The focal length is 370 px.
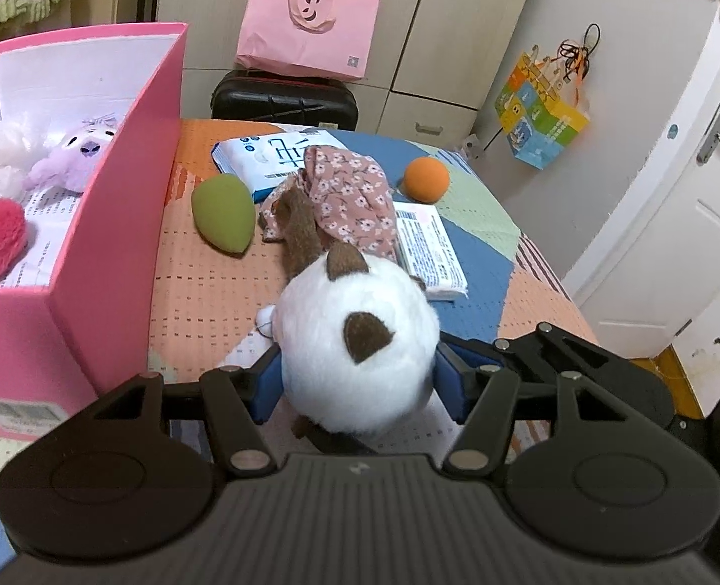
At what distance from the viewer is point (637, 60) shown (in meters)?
0.520

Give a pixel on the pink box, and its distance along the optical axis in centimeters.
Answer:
[118, 237], 11.0 centimeters

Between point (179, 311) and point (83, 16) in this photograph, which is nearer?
point (179, 311)

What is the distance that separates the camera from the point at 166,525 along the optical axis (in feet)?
0.136

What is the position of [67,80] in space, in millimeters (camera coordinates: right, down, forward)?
(-254, -177, 205)

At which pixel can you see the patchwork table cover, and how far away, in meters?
(203, 287), 0.200 meters

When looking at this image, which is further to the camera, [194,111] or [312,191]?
[194,111]

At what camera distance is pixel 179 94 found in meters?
0.247

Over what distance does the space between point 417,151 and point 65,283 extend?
0.394 metres

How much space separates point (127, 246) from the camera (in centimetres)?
12.5

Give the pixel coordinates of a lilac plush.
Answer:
(81,157)

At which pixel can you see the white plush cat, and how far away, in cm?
(358, 342), 12.4 cm

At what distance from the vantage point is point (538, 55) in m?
0.732

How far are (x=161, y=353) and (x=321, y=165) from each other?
13.1 centimetres

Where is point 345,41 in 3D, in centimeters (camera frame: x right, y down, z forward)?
(-3.2, -58.6, 72.8)

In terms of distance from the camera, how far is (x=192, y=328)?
0.597ft

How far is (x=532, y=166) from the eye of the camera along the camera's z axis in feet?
2.964

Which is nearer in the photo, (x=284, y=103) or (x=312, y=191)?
(x=312, y=191)

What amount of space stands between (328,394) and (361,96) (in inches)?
41.78

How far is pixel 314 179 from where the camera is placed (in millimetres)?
197

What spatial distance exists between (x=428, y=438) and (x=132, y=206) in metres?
0.174
